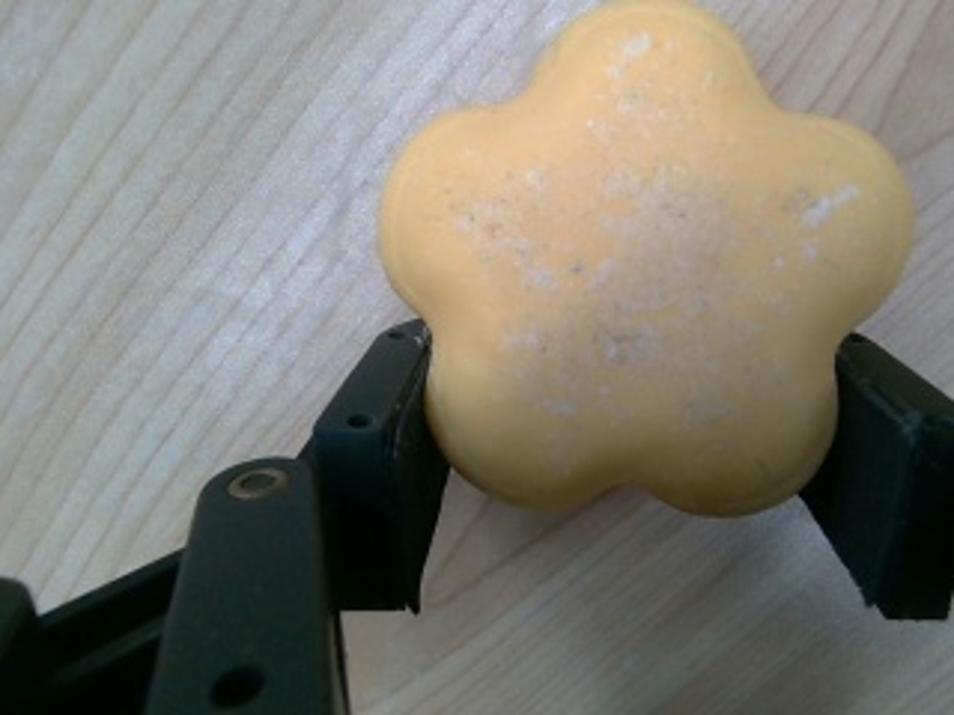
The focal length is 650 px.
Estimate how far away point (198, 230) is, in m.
0.110
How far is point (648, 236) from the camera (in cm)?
7.0
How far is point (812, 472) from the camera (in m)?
0.081
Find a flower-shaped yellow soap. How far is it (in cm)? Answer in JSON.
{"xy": [645, 230], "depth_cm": 6.9}
